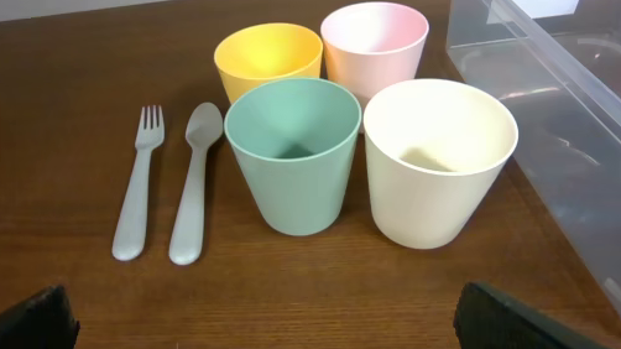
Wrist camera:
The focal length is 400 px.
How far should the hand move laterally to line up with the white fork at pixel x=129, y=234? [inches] It's 3.9 inches left.
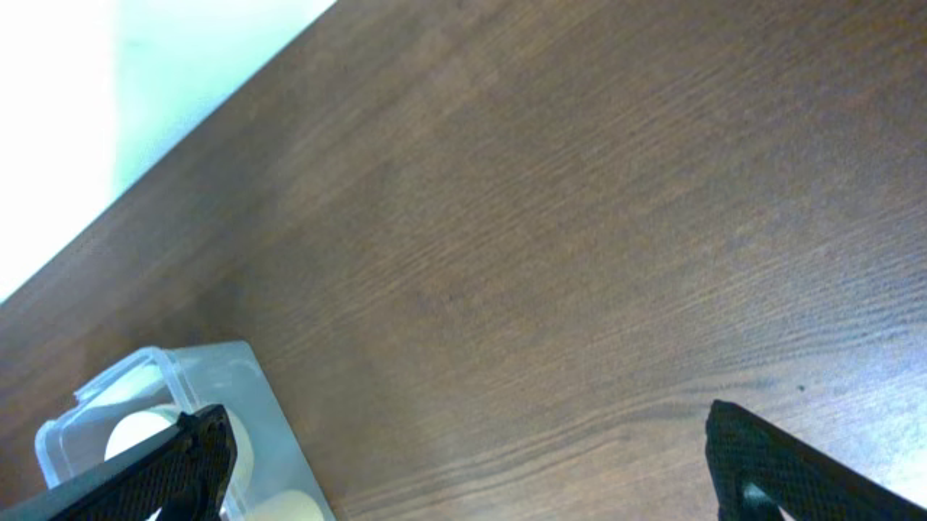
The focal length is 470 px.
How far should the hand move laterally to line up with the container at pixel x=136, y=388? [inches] It's 11.5 inches left.
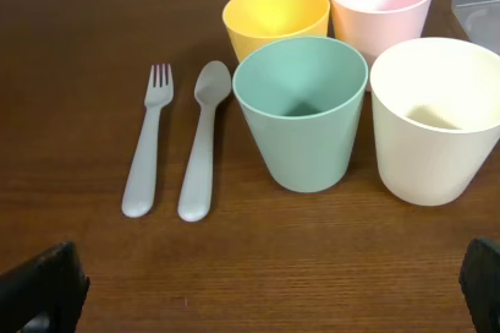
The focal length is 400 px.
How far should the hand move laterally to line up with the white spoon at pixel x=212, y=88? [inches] It's 2.3 inches left.
